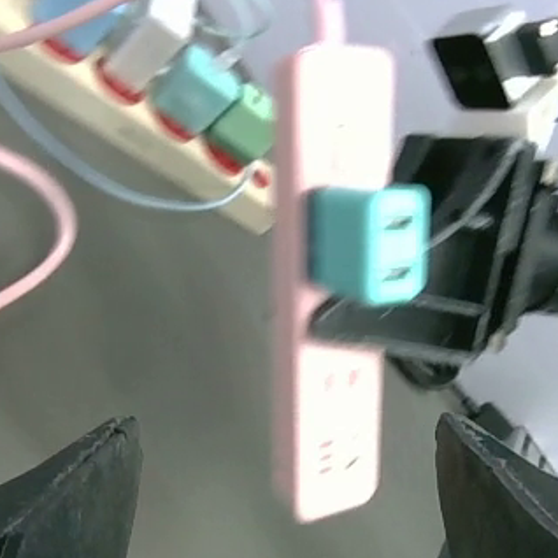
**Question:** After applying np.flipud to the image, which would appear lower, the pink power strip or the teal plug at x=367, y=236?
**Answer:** The pink power strip.

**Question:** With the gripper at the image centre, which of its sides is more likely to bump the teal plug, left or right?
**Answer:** Right.

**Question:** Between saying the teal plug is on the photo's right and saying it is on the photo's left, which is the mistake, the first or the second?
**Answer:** The second.

